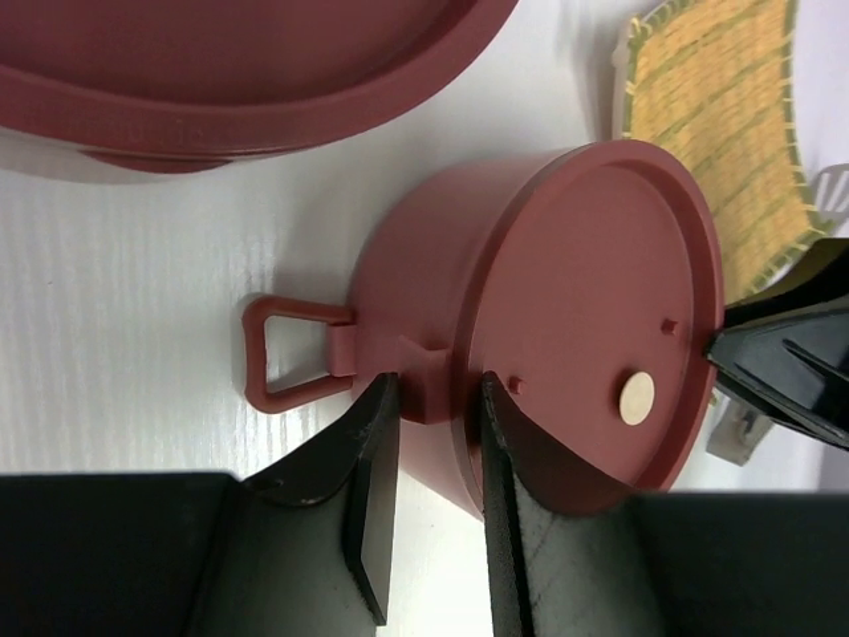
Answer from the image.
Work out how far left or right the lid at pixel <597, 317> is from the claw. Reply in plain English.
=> It's 2.2 in to the right.
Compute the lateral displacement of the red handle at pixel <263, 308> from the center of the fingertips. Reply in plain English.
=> Something like 2.1 in to the left.
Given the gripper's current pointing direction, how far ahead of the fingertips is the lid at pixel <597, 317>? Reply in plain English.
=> 1.3 in ahead.
